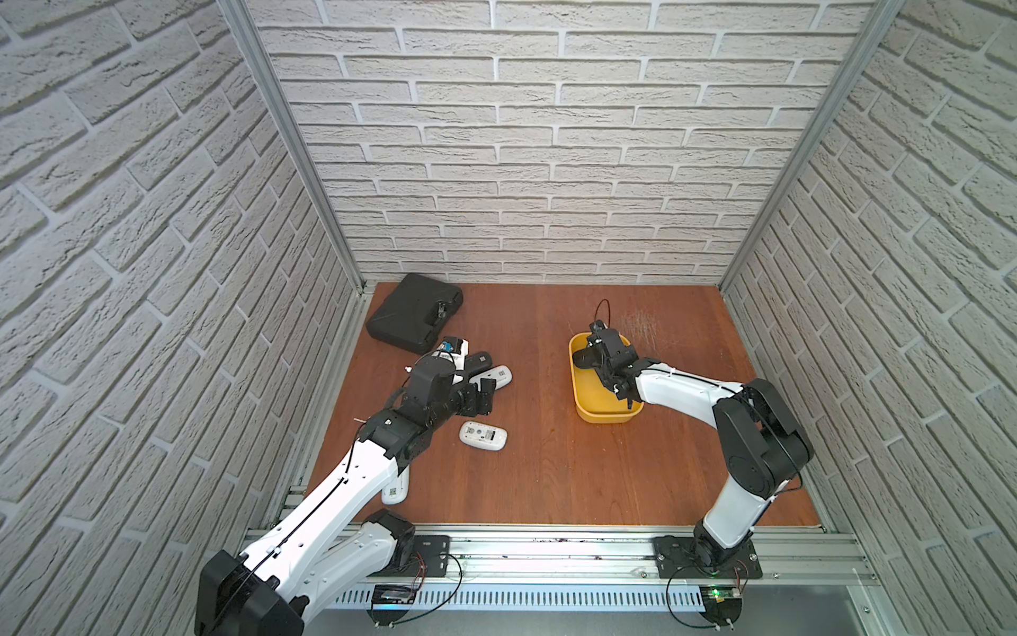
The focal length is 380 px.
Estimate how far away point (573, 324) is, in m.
1.140
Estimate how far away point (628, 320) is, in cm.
114.7
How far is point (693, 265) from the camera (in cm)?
121.6
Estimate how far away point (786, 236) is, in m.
0.984
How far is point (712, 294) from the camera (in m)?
1.232
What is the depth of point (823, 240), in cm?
86.4
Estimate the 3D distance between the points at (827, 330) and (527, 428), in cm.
70.6
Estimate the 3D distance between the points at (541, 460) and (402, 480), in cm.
30.7
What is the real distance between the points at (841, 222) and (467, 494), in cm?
98.7
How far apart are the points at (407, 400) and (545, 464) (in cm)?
42.3
